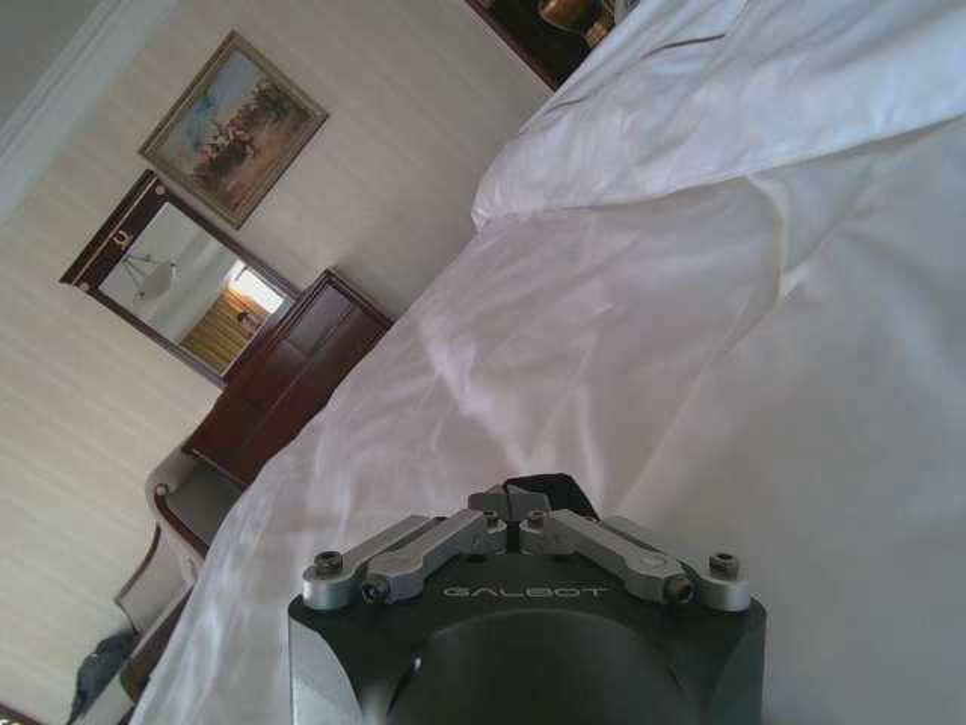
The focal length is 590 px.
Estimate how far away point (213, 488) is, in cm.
311.7
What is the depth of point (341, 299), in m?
2.943
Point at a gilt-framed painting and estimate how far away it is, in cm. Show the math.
Pixel: (239, 124)
Endpoints: (187, 189), (280, 72)
Size in the image = sqrt((280 - 187)^2 + (189 - 72)^2) = 149 px
Physical size ≈ 79.5 cm
Distance from the camera = focal length * physical size / size in the image = 590 * 79.5 / 149 = 314.8 cm
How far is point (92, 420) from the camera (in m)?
3.298
